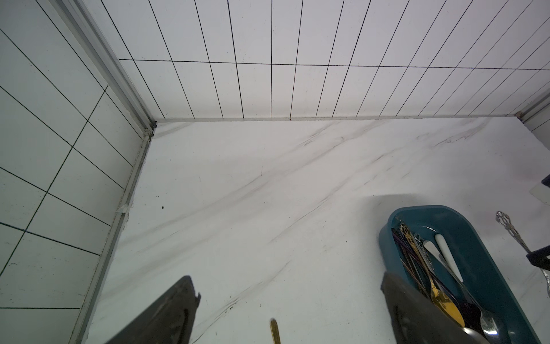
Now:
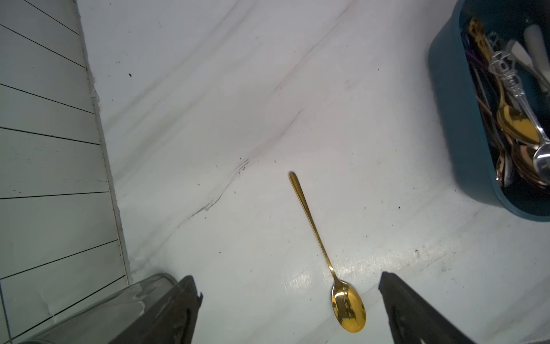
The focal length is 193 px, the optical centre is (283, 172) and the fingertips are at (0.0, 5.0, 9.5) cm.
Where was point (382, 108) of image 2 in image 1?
[350, 272]
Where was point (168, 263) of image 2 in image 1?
out of view
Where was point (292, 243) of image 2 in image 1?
out of view
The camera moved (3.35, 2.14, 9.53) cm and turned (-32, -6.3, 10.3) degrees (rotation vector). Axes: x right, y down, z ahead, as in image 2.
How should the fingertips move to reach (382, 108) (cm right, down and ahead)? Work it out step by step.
Same point in image 1: (350, 272)
Lens distortion: small, but non-square pixels can throw off triangulation
Depth: about 26.7 cm
Right of the camera: about 13.7 cm
Down from the camera: about -8.3 cm
Offset = (right, down, depth) - fingertips = (13.7, -8.3, 26.7) - (0.0, 5.0, 9.5) = (13.7, -13.3, 17.2) cm
Between the fingers? no
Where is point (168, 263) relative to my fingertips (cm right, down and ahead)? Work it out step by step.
Same point in image 1: out of view, so can't triangulate
Depth: about 28.4 cm
Right of the camera: about -17.0 cm
Down from the camera: about 12.7 cm
Offset = (right, down, depth) - fingertips = (-17.0, 12.7, 28.4) - (0.0, 5.0, 9.5) = (-17.0, 7.7, 18.9) cm
Between the fingers? no
